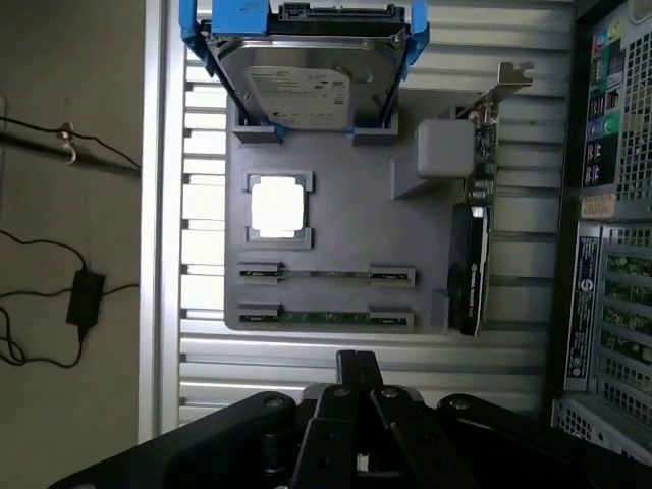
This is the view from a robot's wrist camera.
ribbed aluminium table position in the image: column 204, row 351
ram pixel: column 326, row 319
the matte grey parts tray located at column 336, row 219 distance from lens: 34.0 centimeters
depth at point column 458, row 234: 29.0 centimeters
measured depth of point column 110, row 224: 120.3 centimeters
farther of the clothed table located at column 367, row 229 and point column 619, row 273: not in the image
